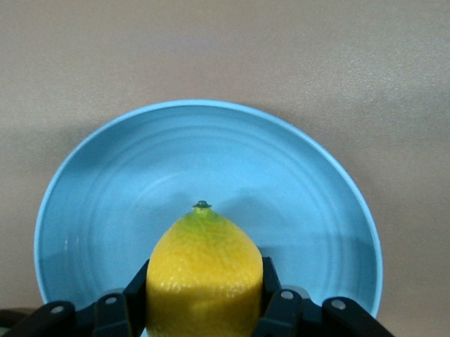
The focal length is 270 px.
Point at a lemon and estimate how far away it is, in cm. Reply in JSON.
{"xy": [204, 282], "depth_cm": 11.2}
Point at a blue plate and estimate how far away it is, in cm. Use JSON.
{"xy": [167, 156], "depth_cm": 15.9}
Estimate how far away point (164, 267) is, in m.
0.120
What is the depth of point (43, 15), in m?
0.161
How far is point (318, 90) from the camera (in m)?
0.154
